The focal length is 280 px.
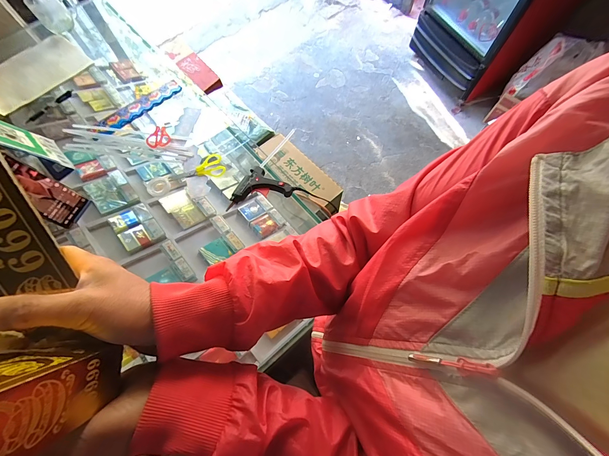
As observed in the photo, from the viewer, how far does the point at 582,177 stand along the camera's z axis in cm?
14.1

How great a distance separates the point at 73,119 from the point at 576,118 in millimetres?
1071

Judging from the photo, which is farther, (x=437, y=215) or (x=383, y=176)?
(x=383, y=176)

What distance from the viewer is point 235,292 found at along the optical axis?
235 mm

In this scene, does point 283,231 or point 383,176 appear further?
point 383,176

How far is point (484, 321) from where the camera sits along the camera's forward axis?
0.597 feet

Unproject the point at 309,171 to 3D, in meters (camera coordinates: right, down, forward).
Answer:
(0.015, -0.179, 0.896)

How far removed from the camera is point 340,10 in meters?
1.987

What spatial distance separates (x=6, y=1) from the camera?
855 mm

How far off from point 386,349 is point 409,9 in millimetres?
2536

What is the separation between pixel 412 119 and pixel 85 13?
1572mm

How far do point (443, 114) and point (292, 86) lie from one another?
93.6cm

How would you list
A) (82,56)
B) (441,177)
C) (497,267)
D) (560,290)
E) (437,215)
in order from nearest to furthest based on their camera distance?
(560,290), (497,267), (437,215), (441,177), (82,56)

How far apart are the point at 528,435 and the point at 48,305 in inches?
11.68

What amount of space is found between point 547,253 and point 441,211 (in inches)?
2.99

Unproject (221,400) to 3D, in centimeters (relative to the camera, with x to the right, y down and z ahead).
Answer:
(-6.5, 13.5, 21.9)

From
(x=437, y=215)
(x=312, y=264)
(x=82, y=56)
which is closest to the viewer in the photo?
(x=437, y=215)

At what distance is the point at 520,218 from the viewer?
0.591 feet

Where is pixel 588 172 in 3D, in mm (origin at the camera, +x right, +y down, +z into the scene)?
(143, -28, 141)

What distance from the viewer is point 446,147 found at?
1628mm

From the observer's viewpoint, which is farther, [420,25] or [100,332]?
[420,25]

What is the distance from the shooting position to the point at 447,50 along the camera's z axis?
4.996 ft

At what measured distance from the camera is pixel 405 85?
5.796 ft
